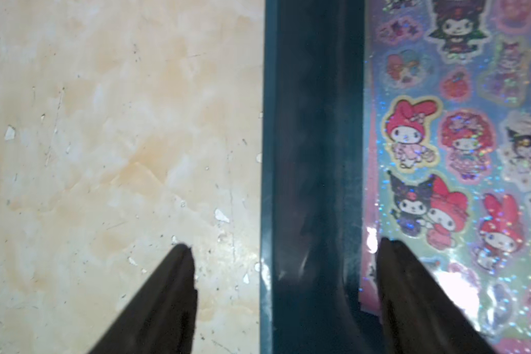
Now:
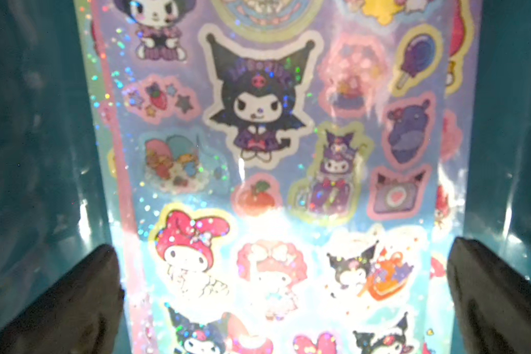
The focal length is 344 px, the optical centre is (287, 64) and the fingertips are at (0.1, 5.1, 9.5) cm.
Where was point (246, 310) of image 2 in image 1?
[447, 170]
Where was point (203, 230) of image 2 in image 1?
[419, 111]
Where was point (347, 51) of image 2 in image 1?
out of view
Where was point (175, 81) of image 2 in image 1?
[408, 18]
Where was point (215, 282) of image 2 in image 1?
[425, 150]
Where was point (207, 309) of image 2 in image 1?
[418, 173]
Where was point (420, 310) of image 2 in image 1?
out of view
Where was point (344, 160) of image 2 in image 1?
[514, 60]
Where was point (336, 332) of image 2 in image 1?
[516, 196]
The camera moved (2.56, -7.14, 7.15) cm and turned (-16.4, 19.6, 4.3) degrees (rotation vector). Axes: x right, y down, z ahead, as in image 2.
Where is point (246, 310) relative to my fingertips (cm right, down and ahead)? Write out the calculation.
Match in image 1: (447, 170)
Lens distortion: small
With the camera's turn undone = (447, 170) rotated by (16.4, -19.6, -4.3) degrees = (318, 56)
Disparity in y = 56 - 310 = -254 px
Pixels from centre = 56 - 64 = -8 px
Depth = (focal length · move down - pixels from centre · move ahead) / disparity = (344 · (-7.14) - (-8) · 7.15) / (-254) = (-2456.16 - (-57.2)) / (-254) = -2398.96 / (-254) = 9.4 cm
Right of the camera ≈ -1.1 cm
Down from the camera ≈ 6.3 cm
From the fingertips = (right, down, depth) - fingertips = (-1.1, 6.3, 9.4) - (0.1, 5.1, 9.5) = (-1.2, 1.2, -0.1) cm
Between the fingers? maybe
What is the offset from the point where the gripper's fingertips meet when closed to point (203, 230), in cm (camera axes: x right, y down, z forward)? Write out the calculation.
Match in image 1: (419, 111)
Lens distortion: small
With the camera's turn undone = (419, 111) rotated by (16.4, -19.6, -4.3) degrees = (294, 6)
Disparity in y = 6 - 230 = -224 px
Pixels from centre = 6 - 64 = -58 px
Depth = (focal length · move down - pixels from centre · move ahead) / disparity = (344 · (-7.14) - (-58) · 7.15) / (-224) = (-2456.16 - (-414.7)) / (-224) = -2041.46 / (-224) = 9.1 cm
Right of the camera ≈ -2.2 cm
Down from the camera ≈ 4.1 cm
From the fingertips = (right, down, depth) - fingertips = (-2.2, 4.1, 9.1) - (0.1, 5.1, 9.5) = (-2.3, -1.0, -0.4) cm
Between the fingers? maybe
